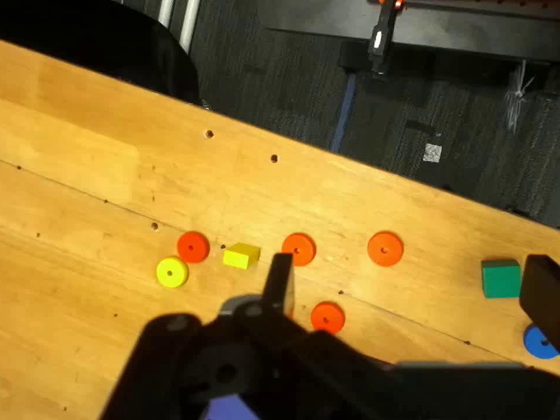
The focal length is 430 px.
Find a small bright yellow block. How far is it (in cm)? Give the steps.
Position in the image: (241, 254)
Endpoints: (224, 251), (257, 260)
Size in the image = √((257 − 224)² + (260 − 251)²) = 34 px
Physical size ≈ 3.7 cm
Depth = focal length × physical size ÷ size in the image = 430 × 3.7 ÷ 34 = 46.8 cm
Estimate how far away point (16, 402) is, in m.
0.61
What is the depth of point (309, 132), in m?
1.40
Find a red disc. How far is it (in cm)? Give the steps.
Position in the image: (192, 241)
Endpoints: (177, 247), (209, 247)
Size in the image = 209 − 177 = 32 px
Physical size ≈ 3.8 cm
Depth = focal length × physical size ÷ size in the image = 430 × 3.8 ÷ 32 = 51.1 cm
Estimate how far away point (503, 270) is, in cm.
41.6
